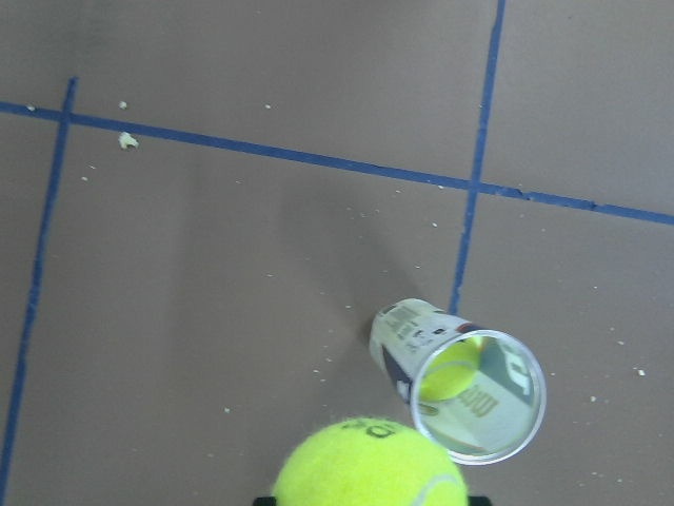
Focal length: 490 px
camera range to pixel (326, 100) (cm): 47.6
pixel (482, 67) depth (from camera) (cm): 48.7
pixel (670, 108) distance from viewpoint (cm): 50.1
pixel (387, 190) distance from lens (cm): 48.2
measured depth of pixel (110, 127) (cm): 46.2
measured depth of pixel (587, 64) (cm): 49.4
